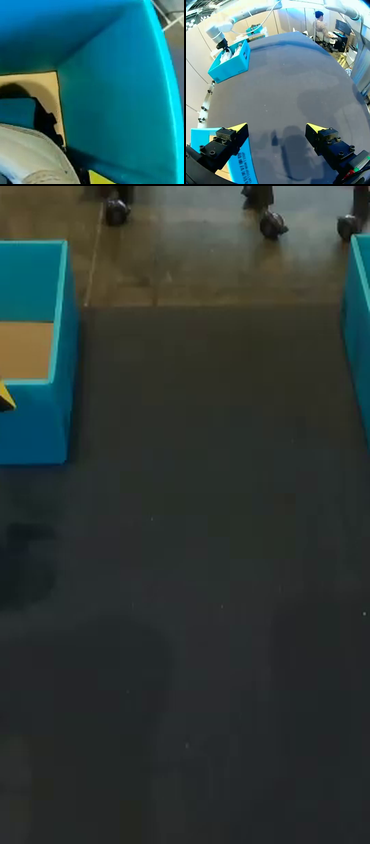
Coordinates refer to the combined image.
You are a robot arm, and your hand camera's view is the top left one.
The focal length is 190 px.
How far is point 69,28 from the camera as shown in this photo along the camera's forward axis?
0.106 m

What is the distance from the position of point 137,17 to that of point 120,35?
16 millimetres

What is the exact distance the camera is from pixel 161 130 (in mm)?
83

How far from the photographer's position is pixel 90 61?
133 mm

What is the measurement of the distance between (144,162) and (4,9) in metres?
0.102

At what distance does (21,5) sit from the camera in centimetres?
7.4

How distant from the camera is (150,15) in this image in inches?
3.28

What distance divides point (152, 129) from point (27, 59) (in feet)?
0.350

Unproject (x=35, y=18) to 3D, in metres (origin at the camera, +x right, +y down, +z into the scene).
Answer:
(-0.027, -0.037, 0.087)

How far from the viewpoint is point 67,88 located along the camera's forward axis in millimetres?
174

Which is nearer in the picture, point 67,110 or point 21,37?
point 21,37

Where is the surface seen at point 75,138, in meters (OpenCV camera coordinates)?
(-0.015, 0.042, 0.169)

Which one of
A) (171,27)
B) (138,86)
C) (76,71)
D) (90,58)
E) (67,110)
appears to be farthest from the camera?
(171,27)

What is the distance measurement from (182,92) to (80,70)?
0.765 feet

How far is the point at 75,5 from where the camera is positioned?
3.29 inches

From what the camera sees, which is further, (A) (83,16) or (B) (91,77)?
(B) (91,77)

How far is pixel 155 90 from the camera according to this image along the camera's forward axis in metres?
0.085
